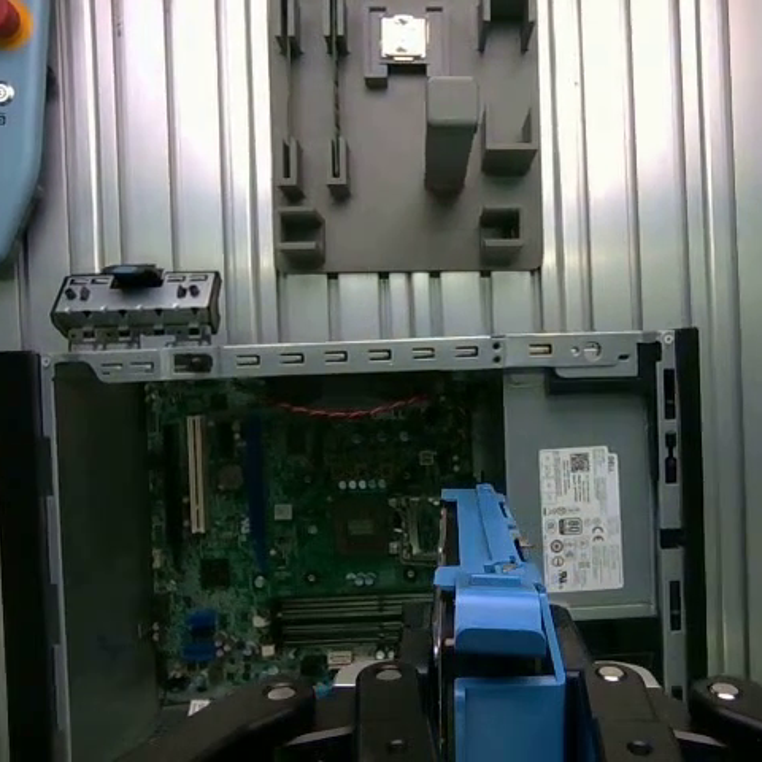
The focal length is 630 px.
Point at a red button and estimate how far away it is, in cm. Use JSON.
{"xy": [2, 24], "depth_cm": 43.2}
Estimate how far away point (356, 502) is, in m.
0.472
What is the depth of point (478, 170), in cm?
48.8
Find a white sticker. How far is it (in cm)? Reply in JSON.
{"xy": [581, 492], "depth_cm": 33.7}
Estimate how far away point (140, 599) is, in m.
0.451
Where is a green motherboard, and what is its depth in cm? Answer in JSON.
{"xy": [299, 507], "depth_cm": 47.1}
